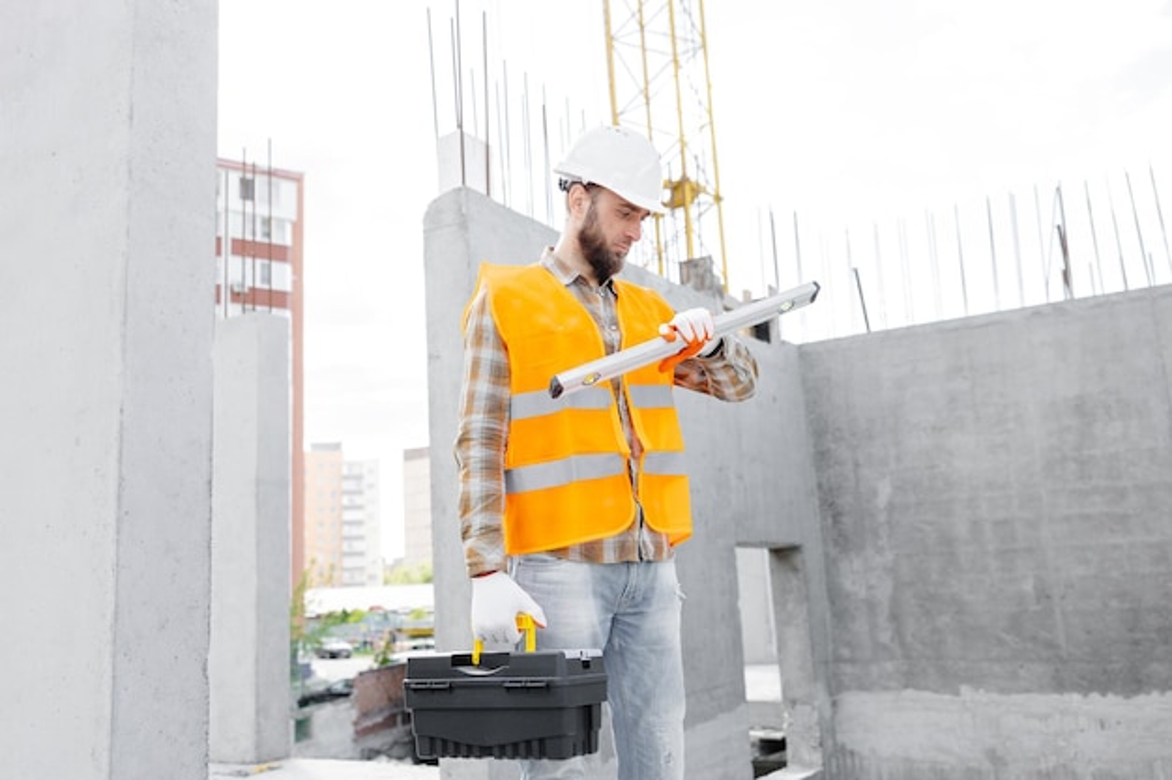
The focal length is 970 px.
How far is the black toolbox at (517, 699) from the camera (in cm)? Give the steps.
Opposite edges: (404, 697), (606, 697)
Physical span ≈ 32.1 cm
Apparent span = 606 - 404 = 202 px
Distance from the camera = focal length * physical span / apparent span = 970 * 32.1 / 202 = 154.1 cm
